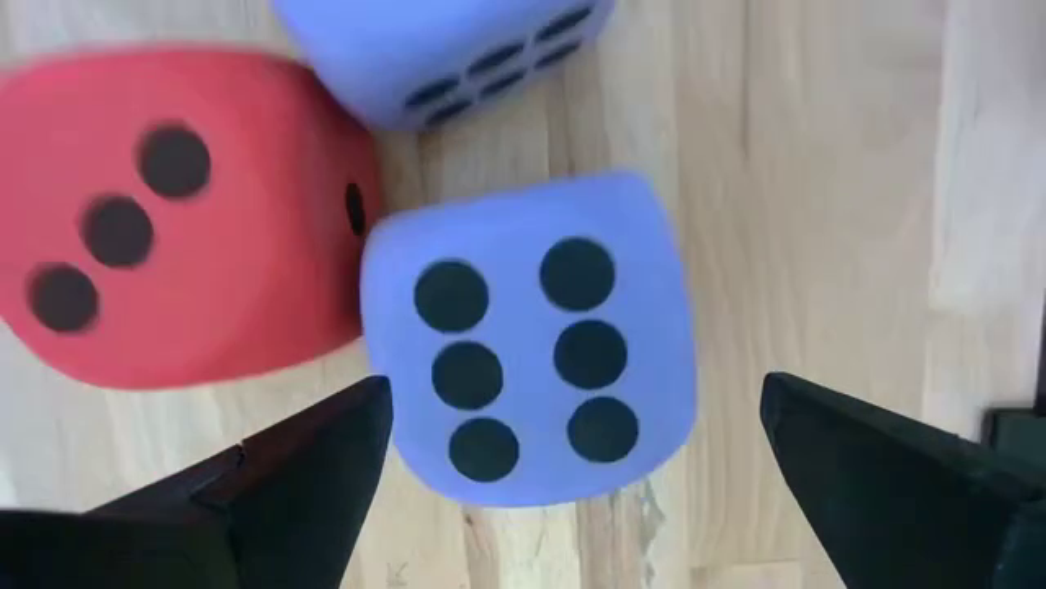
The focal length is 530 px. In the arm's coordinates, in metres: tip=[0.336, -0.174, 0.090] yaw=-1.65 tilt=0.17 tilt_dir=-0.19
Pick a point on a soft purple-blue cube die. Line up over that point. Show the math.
Soft purple-blue cube die: pixel (523, 334)
Going straight down, the gripper lands at: (569, 369)
Gap right in the image ≈ -0.011 m
Gap up in the image ≈ 0.008 m
Image right, in the arm's axes = (cos(yaw), sin(yaw)) = (cos(-1.65), sin(-1.65)) = (-0.079, -0.997)
Image up, in the arm's axes = (-sin(yaw), cos(yaw)) = (0.997, -0.079)
Move = gap right × image right + gap up × image up = -0.011 × (-0.079, -0.997) + 0.008 × (0.997, -0.079) = (0.009, 0.010) m
Goal = tip + move = (0.336, -0.174) + (0.009, 0.010) = (0.345, -0.164) m
Length of the move = √(0.009² + 0.010²) = 0.013 m
Already lined up (within 0.02 m)? 0.013 < 0.02, so yes
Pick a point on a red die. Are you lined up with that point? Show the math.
Red die: pixel (165, 215)
Going straight down, the gripper lands at: (569, 369)
Gap right in the image ≈ -0.089 m
Gap up in the image ≈ 0.036 m
Image right, in the arm's axes = (cos(yaw), sin(yaw)) = (cos(-1.65), sin(-1.65)) = (-0.079, -0.997)
Image up, in the arm's axes = (-sin(yaw), cos(yaw)) = (0.997, -0.079)
Move = gap right × image right + gap up × image up = -0.089 × (-0.079, -0.997) + 0.036 × (0.997, -0.079) = (0.043, 0.086) m
Goal = tip + move = (0.336, -0.174) + (0.043, 0.086) = (0.379, -0.088) m
Length of the move = √(0.043² + 0.086²) = 0.096 m
Lined up (within 0.02 m)? 0.096 ≥ 0.02, so no
